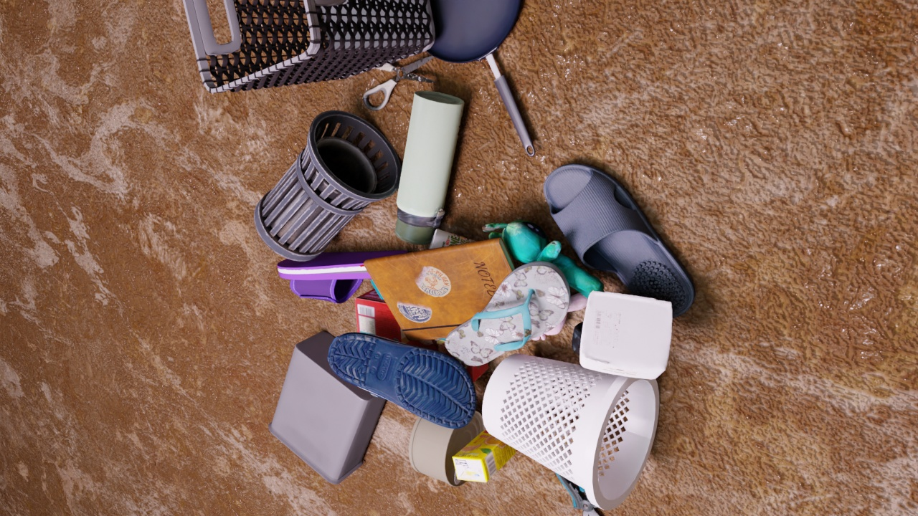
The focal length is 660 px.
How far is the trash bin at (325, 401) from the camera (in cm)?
126.5
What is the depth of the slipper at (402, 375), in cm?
106.3
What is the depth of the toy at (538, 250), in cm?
91.9
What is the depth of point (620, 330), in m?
0.82
